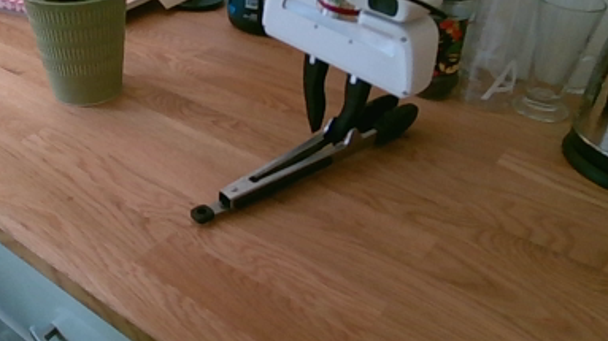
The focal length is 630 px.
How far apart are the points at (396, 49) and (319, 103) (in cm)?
14.3
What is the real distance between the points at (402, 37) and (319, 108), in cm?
16.8
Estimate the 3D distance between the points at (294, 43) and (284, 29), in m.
0.02
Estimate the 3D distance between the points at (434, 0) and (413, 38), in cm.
4.1
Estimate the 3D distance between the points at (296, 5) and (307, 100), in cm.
10.9
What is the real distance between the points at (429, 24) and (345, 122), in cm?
14.5
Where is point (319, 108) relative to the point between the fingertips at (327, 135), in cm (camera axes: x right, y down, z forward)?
-0.9, -3.1, -0.1
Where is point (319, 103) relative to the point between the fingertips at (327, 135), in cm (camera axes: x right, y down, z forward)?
-1.0, -3.6, -0.5
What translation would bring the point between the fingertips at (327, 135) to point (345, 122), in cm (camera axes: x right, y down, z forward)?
1.2, -1.4, -4.1
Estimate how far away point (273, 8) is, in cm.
68.7
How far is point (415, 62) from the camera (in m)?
0.57
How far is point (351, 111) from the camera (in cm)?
66.4
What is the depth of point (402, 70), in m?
0.59
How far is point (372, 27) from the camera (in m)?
0.60
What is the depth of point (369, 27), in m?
0.60
